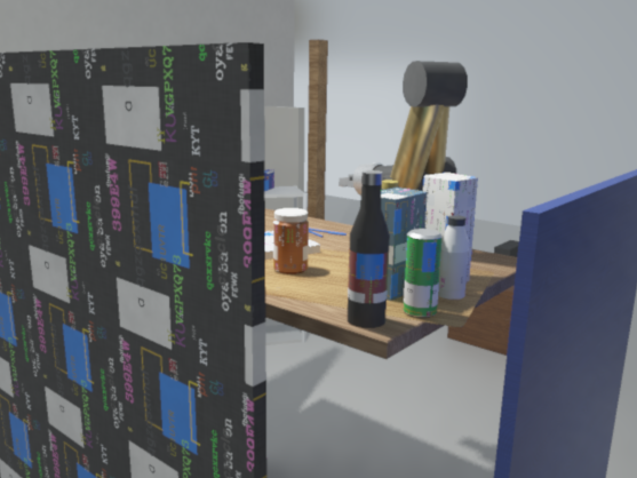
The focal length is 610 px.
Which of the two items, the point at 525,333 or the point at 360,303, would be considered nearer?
the point at 525,333

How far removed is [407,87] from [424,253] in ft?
1.278

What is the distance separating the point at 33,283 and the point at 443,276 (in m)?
0.661

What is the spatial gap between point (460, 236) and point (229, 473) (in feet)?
1.785

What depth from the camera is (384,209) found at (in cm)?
99.7

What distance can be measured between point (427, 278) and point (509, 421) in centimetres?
25.6

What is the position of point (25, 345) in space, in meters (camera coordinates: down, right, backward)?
(0.176, -0.483, -0.999)

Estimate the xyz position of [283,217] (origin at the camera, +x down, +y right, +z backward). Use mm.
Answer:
(-39, -66, -1132)

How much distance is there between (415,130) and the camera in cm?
117.8

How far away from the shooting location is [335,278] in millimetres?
1140

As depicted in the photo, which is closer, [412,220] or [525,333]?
[525,333]

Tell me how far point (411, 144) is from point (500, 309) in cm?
185.4

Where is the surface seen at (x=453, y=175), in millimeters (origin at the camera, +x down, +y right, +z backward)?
(-116, 246, -1106)

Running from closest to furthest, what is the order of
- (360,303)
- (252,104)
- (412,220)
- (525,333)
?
1. (252,104)
2. (525,333)
3. (360,303)
4. (412,220)

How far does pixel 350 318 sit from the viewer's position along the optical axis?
0.917 metres

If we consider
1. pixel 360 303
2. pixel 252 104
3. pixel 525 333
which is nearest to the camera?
pixel 252 104

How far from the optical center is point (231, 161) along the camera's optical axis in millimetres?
597

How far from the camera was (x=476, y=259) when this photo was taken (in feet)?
4.226

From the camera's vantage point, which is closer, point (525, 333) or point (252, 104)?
point (252, 104)

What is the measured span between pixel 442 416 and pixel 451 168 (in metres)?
1.319

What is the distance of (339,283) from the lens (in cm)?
111.3

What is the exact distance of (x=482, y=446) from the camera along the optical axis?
213.1 centimetres

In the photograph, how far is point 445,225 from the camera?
107.5 cm
